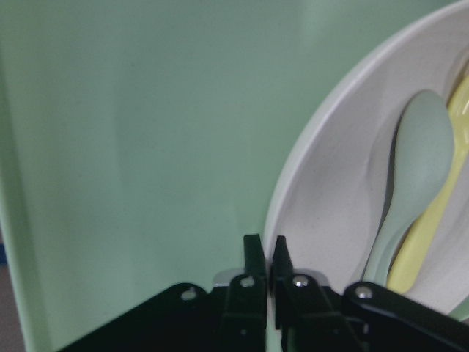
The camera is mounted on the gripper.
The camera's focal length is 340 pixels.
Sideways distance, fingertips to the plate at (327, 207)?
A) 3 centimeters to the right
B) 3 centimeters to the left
A) 3 centimeters to the right
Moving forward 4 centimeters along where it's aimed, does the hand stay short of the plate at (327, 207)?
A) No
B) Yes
A) No
